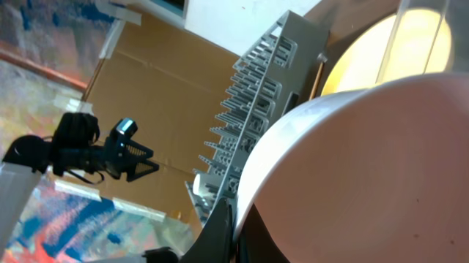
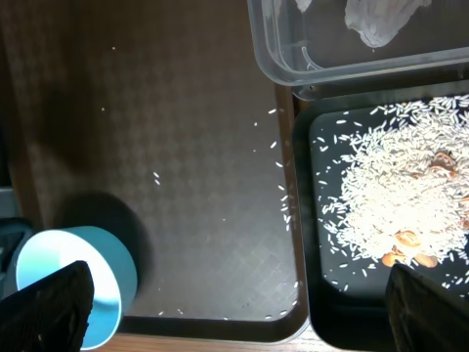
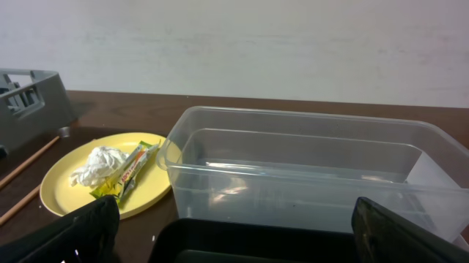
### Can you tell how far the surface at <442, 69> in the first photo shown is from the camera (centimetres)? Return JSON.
{"result_cm": 22.3}

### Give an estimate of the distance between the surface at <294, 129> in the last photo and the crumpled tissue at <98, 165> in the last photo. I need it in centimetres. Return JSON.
{"result_cm": 27.4}

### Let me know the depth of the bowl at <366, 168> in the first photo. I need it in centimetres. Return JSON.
{"result_cm": 12.5}

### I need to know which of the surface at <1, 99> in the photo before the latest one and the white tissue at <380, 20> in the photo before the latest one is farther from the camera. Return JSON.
{"result": "surface at <1, 99> in the photo before the latest one"}

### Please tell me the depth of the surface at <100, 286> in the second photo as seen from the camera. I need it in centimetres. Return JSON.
{"result_cm": 33.7}

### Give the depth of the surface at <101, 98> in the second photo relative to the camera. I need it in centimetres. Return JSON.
{"result_cm": 30.1}

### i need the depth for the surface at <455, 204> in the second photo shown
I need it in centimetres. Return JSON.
{"result_cm": 23.1}

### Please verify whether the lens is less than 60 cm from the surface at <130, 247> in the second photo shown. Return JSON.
{"result": true}

